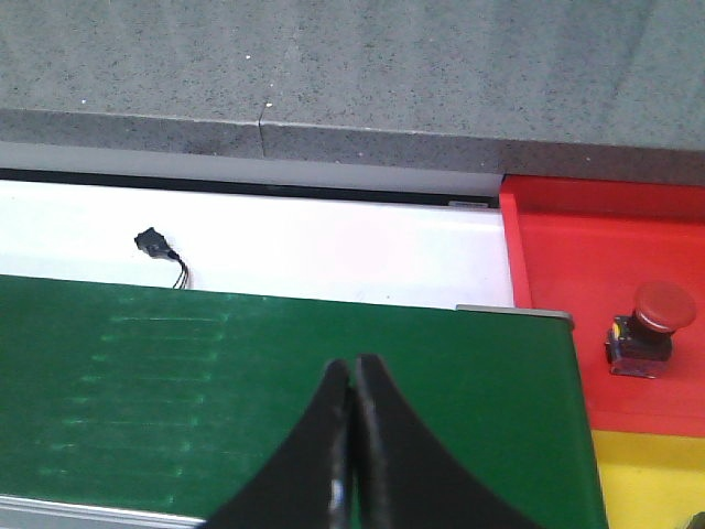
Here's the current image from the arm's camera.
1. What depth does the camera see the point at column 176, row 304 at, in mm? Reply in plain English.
The point at column 176, row 304 appears at a camera distance of 375 millimetres.
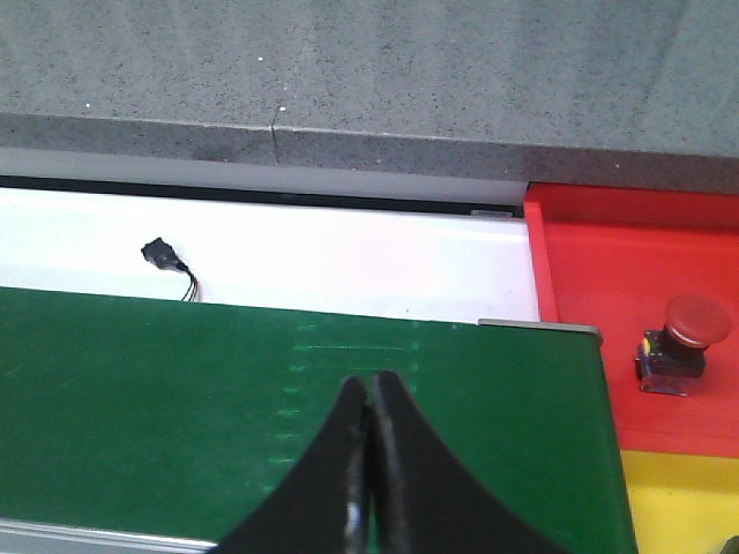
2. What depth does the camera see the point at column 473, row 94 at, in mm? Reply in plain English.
The point at column 473, row 94 appears at a camera distance of 499 millimetres.
